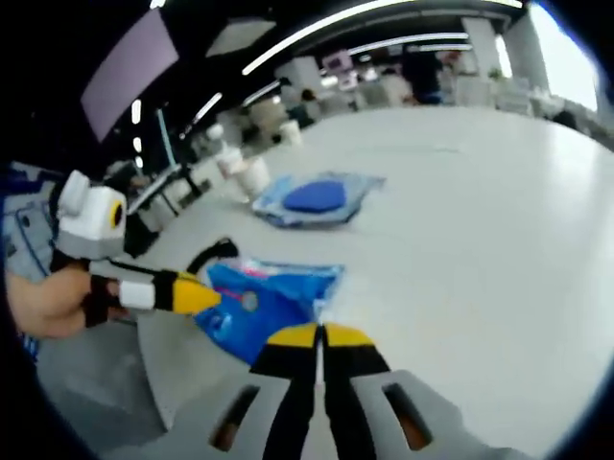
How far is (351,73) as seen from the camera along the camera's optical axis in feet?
8.261

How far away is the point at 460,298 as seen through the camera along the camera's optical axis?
0.123 metres

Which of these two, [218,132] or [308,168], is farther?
[308,168]

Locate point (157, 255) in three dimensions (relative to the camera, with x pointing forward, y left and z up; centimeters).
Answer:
(41.4, 41.7, -5.6)

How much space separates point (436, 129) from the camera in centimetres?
41.7

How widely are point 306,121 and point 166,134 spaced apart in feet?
9.783

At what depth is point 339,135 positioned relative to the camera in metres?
0.620

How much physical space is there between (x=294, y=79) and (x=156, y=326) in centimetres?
469.9

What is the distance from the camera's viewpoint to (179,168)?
0.598 m

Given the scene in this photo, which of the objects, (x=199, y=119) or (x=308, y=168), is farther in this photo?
(x=199, y=119)

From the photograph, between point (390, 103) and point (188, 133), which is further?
point (188, 133)

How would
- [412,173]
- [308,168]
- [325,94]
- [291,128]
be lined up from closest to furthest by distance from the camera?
[412,173] → [308,168] → [291,128] → [325,94]

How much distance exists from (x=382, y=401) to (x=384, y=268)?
0.137m

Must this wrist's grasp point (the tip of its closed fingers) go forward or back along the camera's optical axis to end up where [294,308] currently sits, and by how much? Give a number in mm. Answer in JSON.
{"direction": "forward", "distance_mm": 19}

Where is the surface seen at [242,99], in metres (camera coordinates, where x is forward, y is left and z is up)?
(3.683, 1.698, 3.080)

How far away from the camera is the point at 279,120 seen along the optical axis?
3875mm

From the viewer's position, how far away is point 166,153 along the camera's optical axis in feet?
1.811

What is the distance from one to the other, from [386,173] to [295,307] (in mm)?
257

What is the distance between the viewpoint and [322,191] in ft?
0.992

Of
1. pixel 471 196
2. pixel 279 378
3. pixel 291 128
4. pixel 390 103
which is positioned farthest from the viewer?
pixel 390 103

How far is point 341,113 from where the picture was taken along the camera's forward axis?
8.237 feet

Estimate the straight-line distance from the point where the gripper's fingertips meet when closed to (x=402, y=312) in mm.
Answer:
54

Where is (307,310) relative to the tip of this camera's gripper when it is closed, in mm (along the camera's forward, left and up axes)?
(12, 18, 1)

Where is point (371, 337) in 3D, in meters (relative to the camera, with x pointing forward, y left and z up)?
(0.131, -0.040, -0.076)

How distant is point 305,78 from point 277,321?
4.684m

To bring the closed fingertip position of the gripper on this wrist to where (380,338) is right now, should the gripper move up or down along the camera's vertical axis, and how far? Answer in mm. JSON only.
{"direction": "down", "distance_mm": 20}

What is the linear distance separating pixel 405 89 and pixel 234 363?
2776 millimetres
